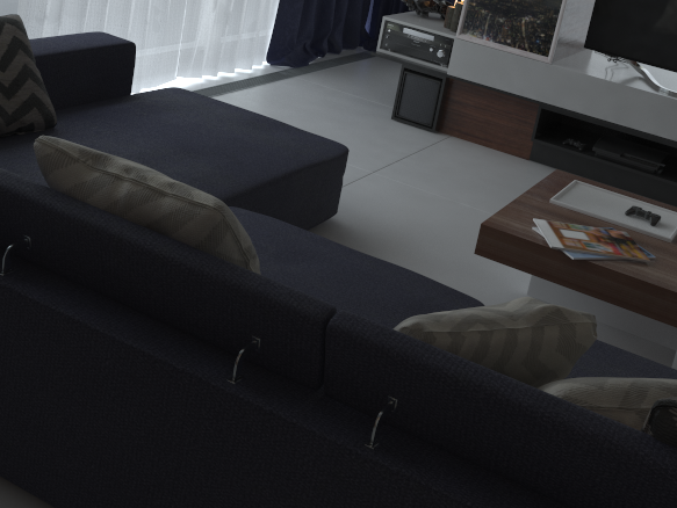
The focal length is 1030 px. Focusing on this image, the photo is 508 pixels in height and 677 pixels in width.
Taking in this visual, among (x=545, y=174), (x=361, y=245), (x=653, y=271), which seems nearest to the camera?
(x=653, y=271)

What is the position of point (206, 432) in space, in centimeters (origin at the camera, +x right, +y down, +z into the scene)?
(-23, 31, 188)

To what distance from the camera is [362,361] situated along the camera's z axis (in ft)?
5.80

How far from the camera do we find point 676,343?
3.33 meters

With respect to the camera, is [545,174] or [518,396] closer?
[518,396]

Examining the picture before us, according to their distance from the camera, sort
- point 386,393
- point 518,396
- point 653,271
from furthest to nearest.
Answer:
point 653,271, point 386,393, point 518,396

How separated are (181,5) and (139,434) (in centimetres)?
336

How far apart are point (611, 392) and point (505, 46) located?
11.1ft

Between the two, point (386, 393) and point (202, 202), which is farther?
point (202, 202)

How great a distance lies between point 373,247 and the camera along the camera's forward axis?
3.67 meters

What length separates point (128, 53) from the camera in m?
3.73

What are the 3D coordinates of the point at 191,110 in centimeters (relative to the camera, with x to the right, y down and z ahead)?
(-54, -52, 371)

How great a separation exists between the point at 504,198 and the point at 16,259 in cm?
267

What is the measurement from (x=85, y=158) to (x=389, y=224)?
6.49 ft

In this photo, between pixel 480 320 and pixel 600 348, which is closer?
pixel 480 320

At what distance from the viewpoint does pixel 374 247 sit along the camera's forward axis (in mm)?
3672

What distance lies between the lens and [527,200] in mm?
3376

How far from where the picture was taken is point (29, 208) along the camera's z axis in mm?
2037

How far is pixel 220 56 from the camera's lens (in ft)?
17.5

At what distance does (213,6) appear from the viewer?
5133 mm

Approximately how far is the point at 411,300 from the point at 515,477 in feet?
2.97

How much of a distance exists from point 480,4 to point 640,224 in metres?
1.92

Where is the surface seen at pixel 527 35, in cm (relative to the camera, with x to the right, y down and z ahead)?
(91, -104, 480)
